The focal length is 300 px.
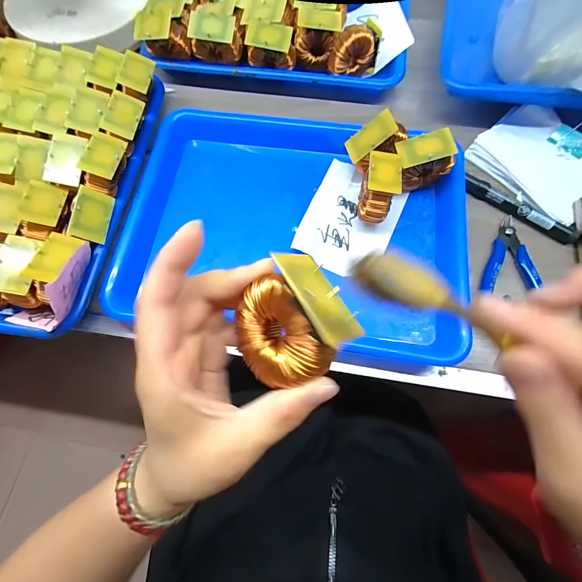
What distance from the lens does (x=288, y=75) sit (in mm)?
362

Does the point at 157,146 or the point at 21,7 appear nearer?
the point at 157,146

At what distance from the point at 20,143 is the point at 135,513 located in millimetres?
337

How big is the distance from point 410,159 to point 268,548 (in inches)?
15.25

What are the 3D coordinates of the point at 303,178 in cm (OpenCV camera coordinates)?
(1.4, -13.1, 34.7)

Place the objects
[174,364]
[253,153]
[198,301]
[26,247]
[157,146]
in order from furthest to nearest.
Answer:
[253,153] > [157,146] > [26,247] > [198,301] > [174,364]

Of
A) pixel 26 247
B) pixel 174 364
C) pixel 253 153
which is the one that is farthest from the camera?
pixel 253 153

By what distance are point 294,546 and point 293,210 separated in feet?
1.078

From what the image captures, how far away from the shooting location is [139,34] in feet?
1.117

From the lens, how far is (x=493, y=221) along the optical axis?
31.9 centimetres

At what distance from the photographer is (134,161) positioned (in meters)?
0.328

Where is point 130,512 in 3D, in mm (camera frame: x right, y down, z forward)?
(-83, 115, 155)

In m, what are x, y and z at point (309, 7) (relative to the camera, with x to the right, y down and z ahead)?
(0.021, -0.324, 0.342)

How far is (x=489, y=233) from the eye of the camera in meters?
0.315

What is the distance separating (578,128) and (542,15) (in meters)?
0.132

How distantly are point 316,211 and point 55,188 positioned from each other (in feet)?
0.854

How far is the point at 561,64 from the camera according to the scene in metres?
0.297

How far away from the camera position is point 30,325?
0.262 metres

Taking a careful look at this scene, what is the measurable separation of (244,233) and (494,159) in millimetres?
288

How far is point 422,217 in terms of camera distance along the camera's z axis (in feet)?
1.060

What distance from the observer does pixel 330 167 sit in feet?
1.133

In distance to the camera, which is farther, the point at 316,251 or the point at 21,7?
the point at 21,7

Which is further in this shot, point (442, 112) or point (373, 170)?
point (442, 112)
